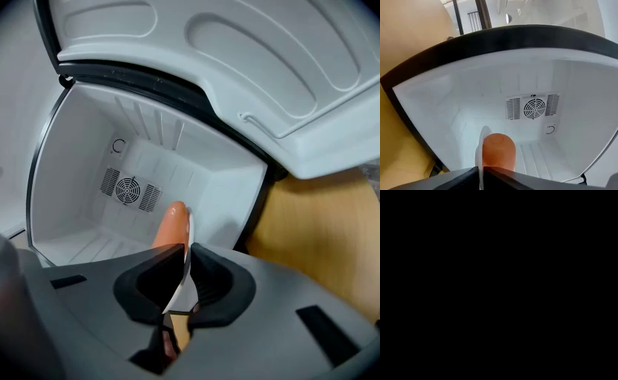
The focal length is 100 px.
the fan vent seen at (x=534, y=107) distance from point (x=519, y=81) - 111mm
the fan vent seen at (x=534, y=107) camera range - 348mm
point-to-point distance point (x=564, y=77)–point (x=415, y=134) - 431mm
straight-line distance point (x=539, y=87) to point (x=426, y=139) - 339mm
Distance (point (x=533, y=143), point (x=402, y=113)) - 467mm
